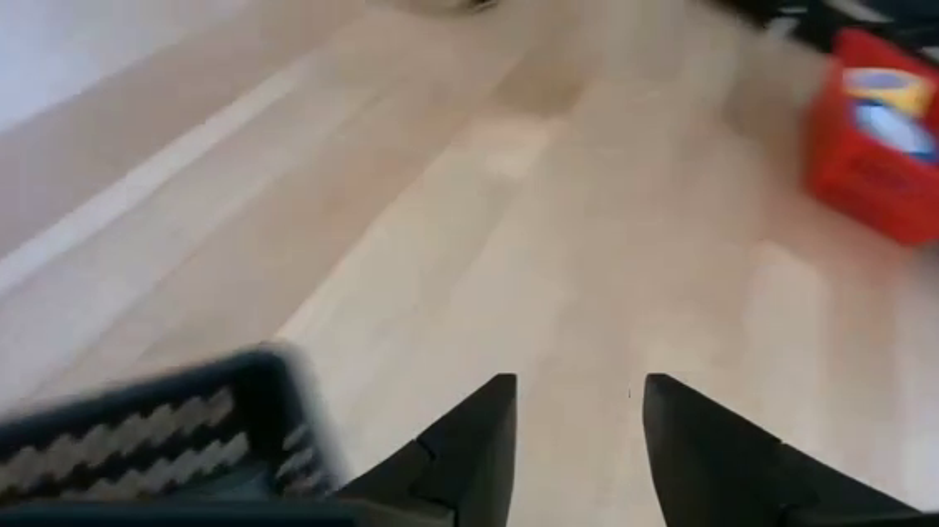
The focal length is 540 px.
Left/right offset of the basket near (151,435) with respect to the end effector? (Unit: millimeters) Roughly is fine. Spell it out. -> left one hundred eight millimetres
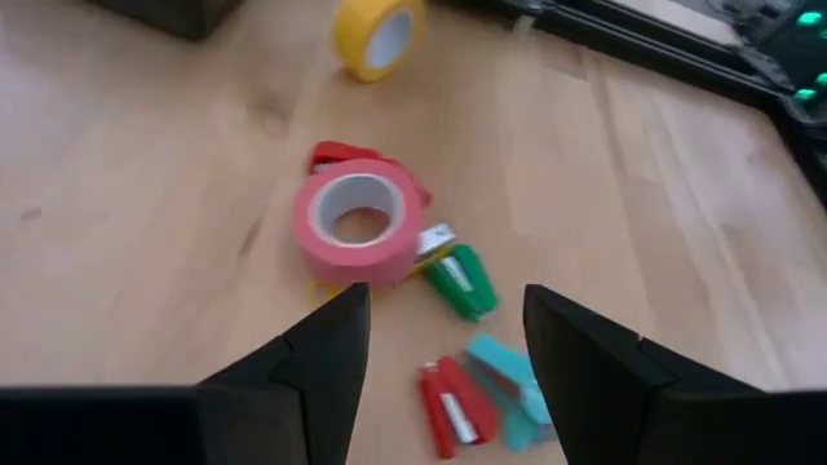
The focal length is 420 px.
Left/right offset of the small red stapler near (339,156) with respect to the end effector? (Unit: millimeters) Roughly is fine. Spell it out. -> left fifty millimetres
